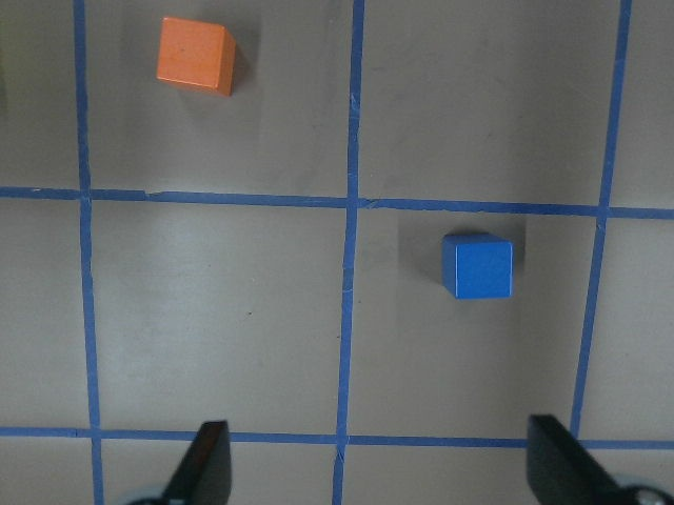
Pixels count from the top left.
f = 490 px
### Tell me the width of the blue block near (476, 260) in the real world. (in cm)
The blue block near (476, 260): about 6.1 cm.

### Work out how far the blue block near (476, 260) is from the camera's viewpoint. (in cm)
It's roughly 41.2 cm from the lens.

